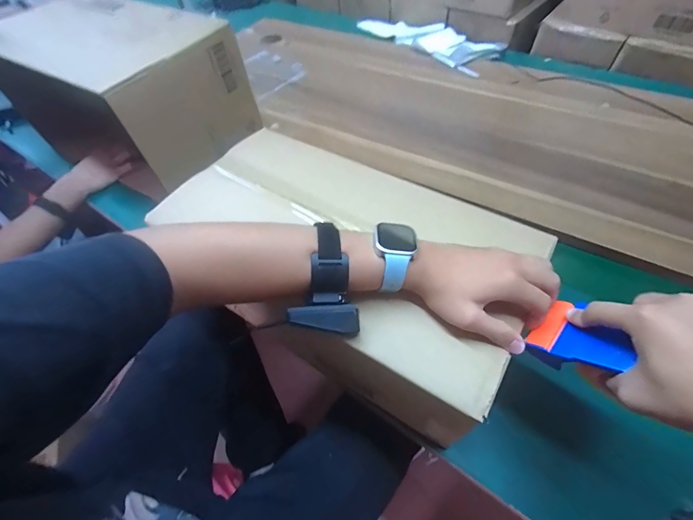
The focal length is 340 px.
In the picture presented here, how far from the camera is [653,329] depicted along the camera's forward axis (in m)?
0.233

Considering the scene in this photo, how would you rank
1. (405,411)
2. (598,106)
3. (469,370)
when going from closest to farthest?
(469,370)
(405,411)
(598,106)

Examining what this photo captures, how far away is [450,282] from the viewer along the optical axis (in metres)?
0.316

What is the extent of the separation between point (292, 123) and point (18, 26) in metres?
0.542

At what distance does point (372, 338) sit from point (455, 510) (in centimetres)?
90.6

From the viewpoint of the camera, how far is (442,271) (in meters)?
0.322

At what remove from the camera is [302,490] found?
47.7cm

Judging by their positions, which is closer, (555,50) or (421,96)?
(421,96)

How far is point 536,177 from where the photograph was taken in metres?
0.693

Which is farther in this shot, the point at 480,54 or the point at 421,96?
the point at 480,54

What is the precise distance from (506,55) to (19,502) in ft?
4.356

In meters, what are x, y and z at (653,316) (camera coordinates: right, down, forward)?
(0.222, 0.041, 0.236)

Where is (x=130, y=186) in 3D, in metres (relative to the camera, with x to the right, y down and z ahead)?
(-0.495, -0.166, 0.795)

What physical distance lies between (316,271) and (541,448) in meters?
0.398

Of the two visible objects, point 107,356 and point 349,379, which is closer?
point 107,356

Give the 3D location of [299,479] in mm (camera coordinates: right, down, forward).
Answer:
(-69, 326, 487)

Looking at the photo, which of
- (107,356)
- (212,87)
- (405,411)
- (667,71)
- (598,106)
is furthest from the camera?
(667,71)

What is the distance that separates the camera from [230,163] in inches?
20.53

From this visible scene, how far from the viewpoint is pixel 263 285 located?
1.010ft

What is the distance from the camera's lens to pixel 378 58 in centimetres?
99.8

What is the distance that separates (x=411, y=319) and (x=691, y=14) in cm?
122.1

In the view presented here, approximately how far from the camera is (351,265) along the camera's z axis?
0.324 metres

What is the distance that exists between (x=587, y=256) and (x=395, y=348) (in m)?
0.452
